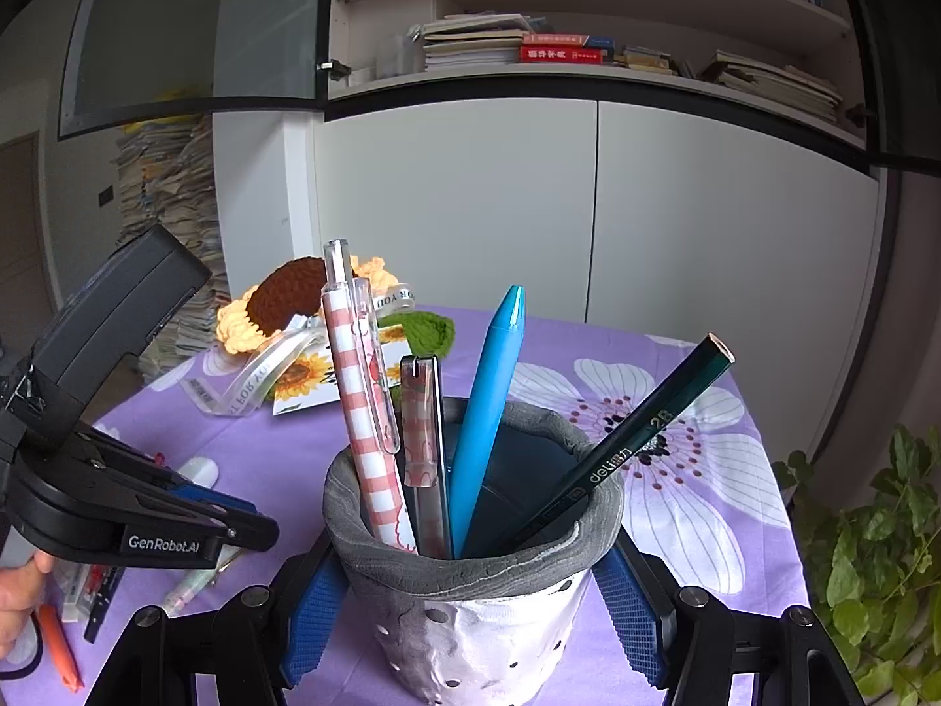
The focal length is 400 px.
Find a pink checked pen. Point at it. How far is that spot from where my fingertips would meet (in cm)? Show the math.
Where the fingertips would meet: pixel (477, 521), depth ≈ 12.9 cm
Pink checked pen: pixel (363, 421), depth ≈ 8.9 cm
Ahead = object depth - fingertip depth = 8.9 - 12.9 = -4.0 cm
Right of the fingertips ≈ -2.6 cm
Down from the fingertips ≈ -3.4 cm
Distance = √(ahead² + right² + down²) = √((-4.0)² + (-2.6)² + (-3.4)²) = 5.9 cm
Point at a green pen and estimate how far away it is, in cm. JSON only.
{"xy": [193, 591], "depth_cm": 15.1}
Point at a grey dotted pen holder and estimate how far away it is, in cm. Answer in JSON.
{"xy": [477, 624], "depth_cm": 7.4}
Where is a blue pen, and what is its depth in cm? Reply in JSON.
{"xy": [488, 413], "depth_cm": 10.8}
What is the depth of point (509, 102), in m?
0.49
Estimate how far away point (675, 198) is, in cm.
49.8
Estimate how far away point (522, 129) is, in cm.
51.4
